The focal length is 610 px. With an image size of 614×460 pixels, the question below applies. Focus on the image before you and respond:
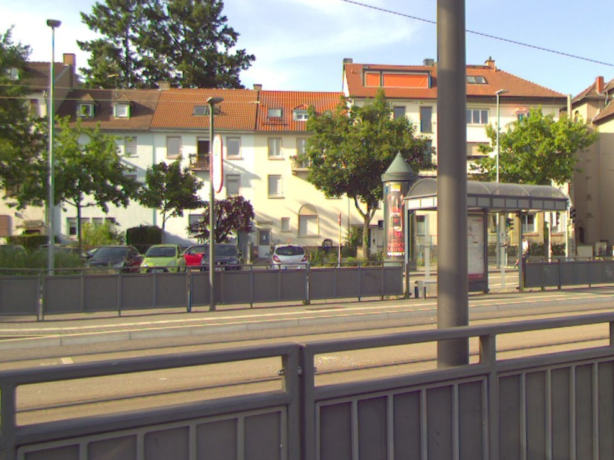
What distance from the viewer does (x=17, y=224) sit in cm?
4863

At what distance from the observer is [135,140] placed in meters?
49.0

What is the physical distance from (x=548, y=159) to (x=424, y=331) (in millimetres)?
32736

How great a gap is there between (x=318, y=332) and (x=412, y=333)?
162 cm

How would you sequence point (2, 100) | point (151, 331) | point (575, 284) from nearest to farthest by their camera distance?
point (151, 331)
point (575, 284)
point (2, 100)

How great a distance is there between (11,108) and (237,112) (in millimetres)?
17066

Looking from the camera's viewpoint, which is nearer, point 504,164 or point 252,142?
point 504,164

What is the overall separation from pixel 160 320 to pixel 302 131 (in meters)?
39.7

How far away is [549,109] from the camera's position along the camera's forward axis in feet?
132

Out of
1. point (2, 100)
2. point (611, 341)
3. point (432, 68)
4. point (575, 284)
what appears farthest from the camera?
point (2, 100)

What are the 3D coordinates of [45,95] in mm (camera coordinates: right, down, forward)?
(-19977, -9918, 48973)

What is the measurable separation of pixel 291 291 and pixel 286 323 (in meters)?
3.31

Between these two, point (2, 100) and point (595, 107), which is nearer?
point (2, 100)

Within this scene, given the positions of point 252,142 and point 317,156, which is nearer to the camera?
point 317,156

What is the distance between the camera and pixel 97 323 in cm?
1070

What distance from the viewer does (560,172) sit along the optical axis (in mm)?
42571

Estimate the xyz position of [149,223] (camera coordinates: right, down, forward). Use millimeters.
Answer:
(-11270, -426, 45470)

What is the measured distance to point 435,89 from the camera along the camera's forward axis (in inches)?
82.6

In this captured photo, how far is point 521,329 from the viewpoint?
1017 cm

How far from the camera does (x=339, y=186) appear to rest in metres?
40.5

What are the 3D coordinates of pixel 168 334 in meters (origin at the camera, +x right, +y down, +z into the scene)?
(-2.25, 1.67, 10.34)

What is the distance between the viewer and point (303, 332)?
34.5ft

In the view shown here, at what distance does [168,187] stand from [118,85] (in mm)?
18779
